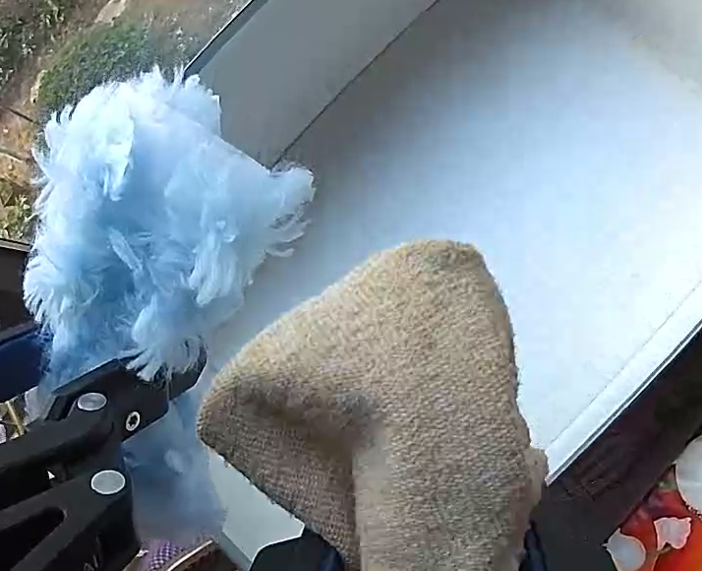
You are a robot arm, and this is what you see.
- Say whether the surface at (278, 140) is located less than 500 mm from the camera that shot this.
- yes
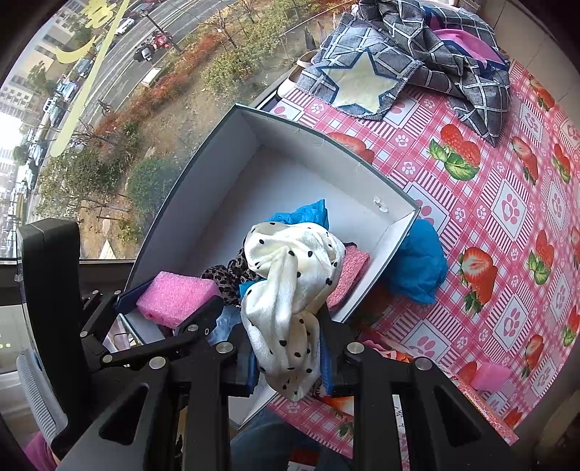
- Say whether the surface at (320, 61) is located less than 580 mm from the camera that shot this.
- yes
